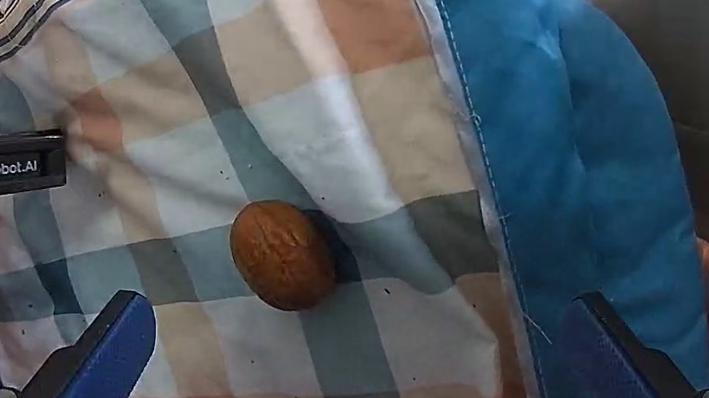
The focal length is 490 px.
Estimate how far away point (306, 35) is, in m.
0.149
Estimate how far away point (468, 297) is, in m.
0.154
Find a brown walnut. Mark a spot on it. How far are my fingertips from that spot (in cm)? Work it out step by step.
Where the fingertips would meet: at (362, 291), depth ~ 12.9 cm
Brown walnut: at (283, 254), depth ~ 15.9 cm
Ahead = object depth - fingertip depth = 15.9 - 12.9 = 3.0 cm
Right of the fingertips ~ -2.6 cm
Down from the fingertips ~ -0.4 cm
Distance = sqrt(ahead**2 + right**2 + down**2) = sqrt(3.0**2 + (-2.6)**2 + (-0.4)**2) = 4.0 cm
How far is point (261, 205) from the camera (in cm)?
16.7
